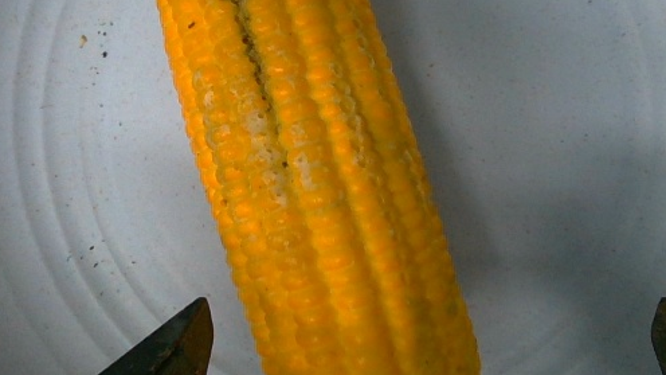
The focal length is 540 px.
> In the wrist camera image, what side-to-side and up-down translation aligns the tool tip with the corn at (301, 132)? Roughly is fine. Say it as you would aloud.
Left by two centimetres, up by three centimetres.
